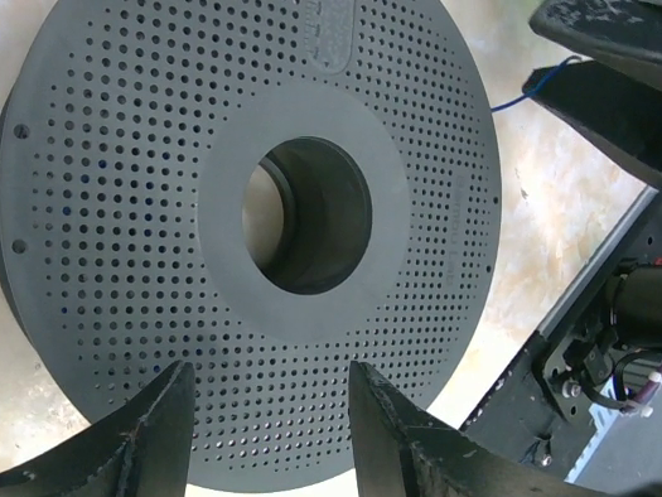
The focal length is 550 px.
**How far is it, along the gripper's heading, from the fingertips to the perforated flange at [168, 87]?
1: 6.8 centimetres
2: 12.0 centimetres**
1

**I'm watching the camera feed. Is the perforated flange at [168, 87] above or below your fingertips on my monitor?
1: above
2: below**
1

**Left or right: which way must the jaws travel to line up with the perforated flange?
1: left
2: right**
1

